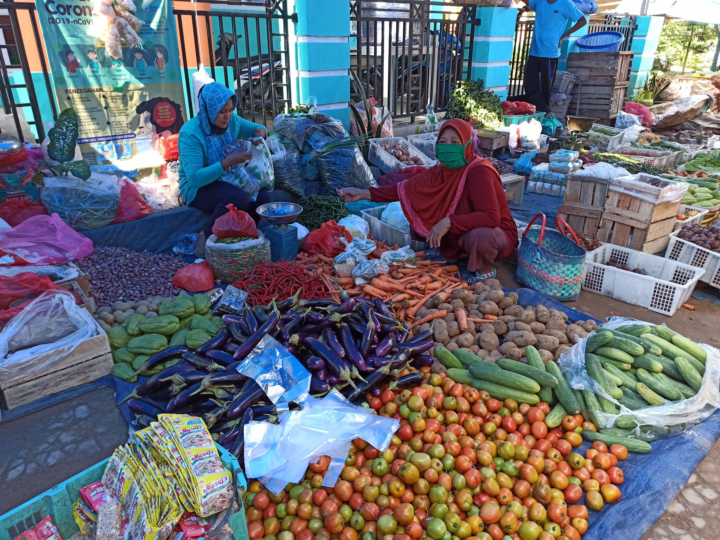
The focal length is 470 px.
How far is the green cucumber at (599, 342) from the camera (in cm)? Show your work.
Opposite edges: (585, 351), (612, 333)
Physical size: about 20.1 cm
Apparent size = sqrt((612 - 585)^2 + (351 - 333)^2) = 32 px
Distance from the camera = focal length * physical size / apparent size = 470 * 20.1 / 32 = 295.2 cm
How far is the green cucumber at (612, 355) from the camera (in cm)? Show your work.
Opposite edges: (596, 349), (634, 360)
Physical size: about 23.7 cm
Apparent size = sqrt((634 - 596)^2 + (360 - 349)^2) = 40 px
Distance from the camera = focal length * physical size / apparent size = 470 * 23.7 / 40 = 278.5 cm
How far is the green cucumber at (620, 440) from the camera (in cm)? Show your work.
Opposite edges: (581, 435), (651, 449)
Physical size: about 36.5 cm
Apparent size = sqrt((651 - 581)^2 + (449 - 435)^2) = 71 px
Distance from the camera = focal length * physical size / apparent size = 470 * 36.5 / 71 = 241.6 cm
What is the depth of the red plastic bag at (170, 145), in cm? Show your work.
Opposite edges: (169, 134), (169, 161)
Physical size: about 29.7 cm
Apparent size = 161 - 134 = 27 px
Distance from the camera = focal length * physical size / apparent size = 470 * 29.7 / 27 = 517.0 cm
